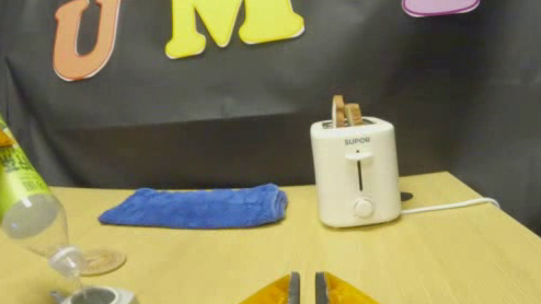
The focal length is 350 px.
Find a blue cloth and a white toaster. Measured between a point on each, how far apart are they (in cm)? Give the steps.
Blue cloth: pixel (205, 209), depth: about 59.7 cm
White toaster: pixel (356, 149), depth: about 48.7 cm
Offset across the image: about 29.3 cm
Depth offset = 59.7 - 48.7 = 11.0 cm
Total distance = sqrt(offset across the image^2 + depth offset^2) = sqrt(29.3^2 + 11.0^2) = 31.3 cm
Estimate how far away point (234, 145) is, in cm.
77.0
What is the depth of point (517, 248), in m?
0.33
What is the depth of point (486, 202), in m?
0.51
